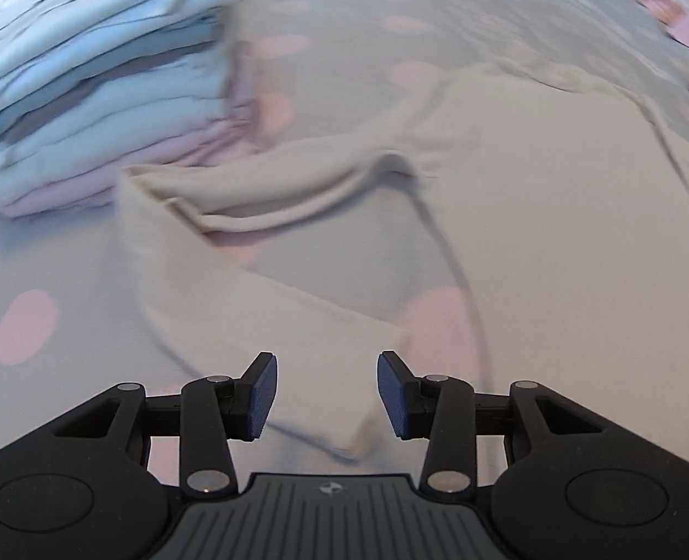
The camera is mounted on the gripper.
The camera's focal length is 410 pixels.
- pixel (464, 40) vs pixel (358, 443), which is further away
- Pixel (464, 40), by depth.
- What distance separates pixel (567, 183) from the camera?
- Somewhere near 33.1 centimeters.
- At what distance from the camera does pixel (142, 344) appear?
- I'd estimate 25.5 centimeters.
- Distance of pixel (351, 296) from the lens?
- Pixel (351, 296) sits about 27.7 centimeters away.
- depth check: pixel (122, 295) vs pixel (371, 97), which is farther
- Probably pixel (371, 97).
